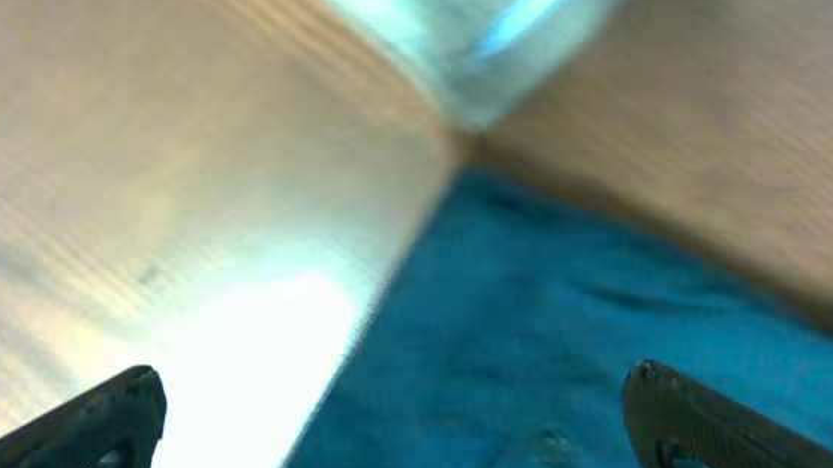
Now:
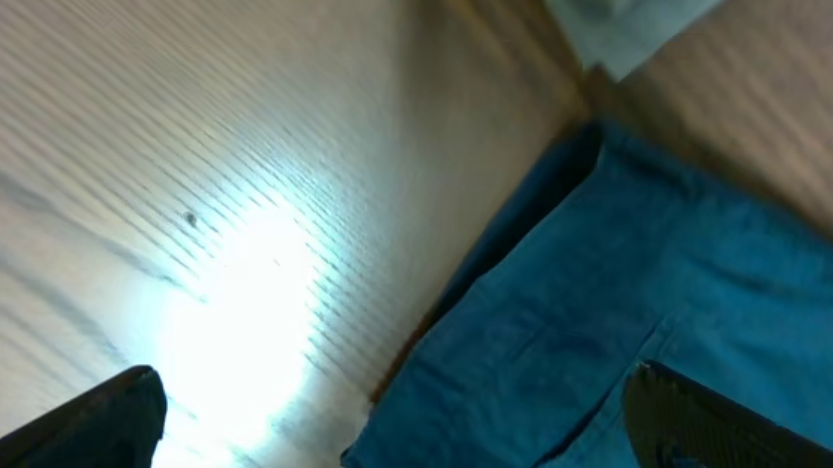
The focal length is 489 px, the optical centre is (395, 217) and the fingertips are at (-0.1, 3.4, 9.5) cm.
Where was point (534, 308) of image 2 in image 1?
[428, 338]
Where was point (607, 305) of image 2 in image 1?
[497, 332]
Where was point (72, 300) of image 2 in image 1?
[51, 349]
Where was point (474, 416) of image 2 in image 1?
[395, 452]
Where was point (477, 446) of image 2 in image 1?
out of view
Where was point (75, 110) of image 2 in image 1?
[65, 189]
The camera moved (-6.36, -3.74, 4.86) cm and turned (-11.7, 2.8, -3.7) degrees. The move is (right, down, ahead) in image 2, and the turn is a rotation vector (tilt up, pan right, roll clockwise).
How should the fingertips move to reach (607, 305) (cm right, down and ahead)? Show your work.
Match in image 1: (497, 332)
Lens distortion: small
With the camera's turn undone = (497, 332) rotated by (11.7, -2.8, 3.7) degrees = (466, 235)
Parallax in x = 466 - 607 = -141 px
Pixels from centre = 466 - 395 = 71 px
Depth = (focal length * move right - pixels from centre * move ahead) / parallax = (489 * (-6.36) - 71 * 4.86) / (-141) = (-3110.04 - 345.06) / (-141) = -3455.1 / (-141) = 24.5 cm
Right of the camera = (x - centre x) * depth / focal length = (607 - 395) * 24.5 / 489 = 10.6 cm
Down from the camera = (y - centre y) * depth / focal length = (305 - 217) * 24.5 / 489 = 4.4 cm
Offset = (right, down, depth) - fingertips = (10.6, 4.4, 24.5) - (-0.1, 3.4, 9.5) = (10.7, 1.0, 15.0) cm
Would closing now pinch that exact spot? no
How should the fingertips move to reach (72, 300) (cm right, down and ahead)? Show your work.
Match in image 1: (51, 349)
Lens distortion: small
With the camera's turn undone = (51, 349) rotated by (11.7, -2.8, 3.7) degrees = (20, 226)
Parallax in y = 226 - 300 = -74 px
Pixels from centre = 226 - 217 = 9 px
Depth = (focal length * move down - pixels from centre * move ahead) / parallax = (489 * (-3.74) - 9 * 4.86) / (-74) = (-1828.86 - 43.74) / (-74) = -1872.6 / (-74) = 25.3 cm
Right of the camera ~ -16.9 cm
Down from the camera ~ 4.4 cm
Offset = (right, down, depth) - fingertips = (-16.9, 4.4, 25.3) - (-0.1, 3.4, 9.5) = (-16.8, 1.0, 15.8) cm
Would closing now pinch that exact spot? no
